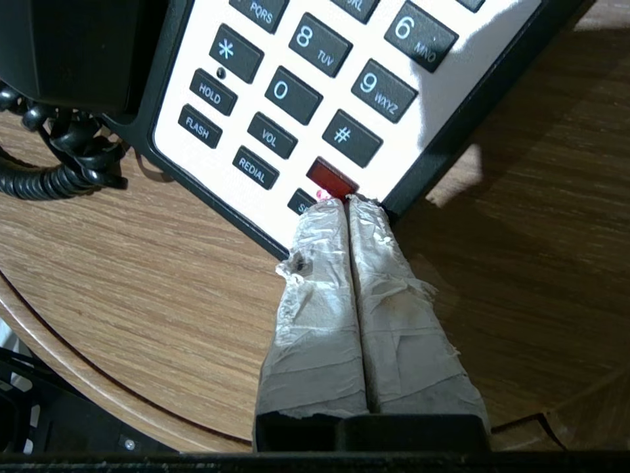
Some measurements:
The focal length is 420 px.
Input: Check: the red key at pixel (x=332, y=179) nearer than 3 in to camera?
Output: no
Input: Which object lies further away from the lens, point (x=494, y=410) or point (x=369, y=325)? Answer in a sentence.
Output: Measured from the camera, the farther of point (x=494, y=410) and point (x=369, y=325) is point (x=494, y=410).
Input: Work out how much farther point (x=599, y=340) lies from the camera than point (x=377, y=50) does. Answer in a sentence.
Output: In this image, point (x=599, y=340) is behind point (x=377, y=50) by roughly 1.5 in.
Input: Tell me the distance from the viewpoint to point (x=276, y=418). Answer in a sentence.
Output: The photo places point (x=276, y=418) at a depth of 2.8 in.
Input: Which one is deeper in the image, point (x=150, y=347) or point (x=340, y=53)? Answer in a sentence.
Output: When point (x=340, y=53) and point (x=150, y=347) are compared by camera distance, the farther is point (x=150, y=347).
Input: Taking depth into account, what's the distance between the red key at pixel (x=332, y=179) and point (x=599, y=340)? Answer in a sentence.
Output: The distance of the red key at pixel (x=332, y=179) from point (x=599, y=340) is about 4.1 in.
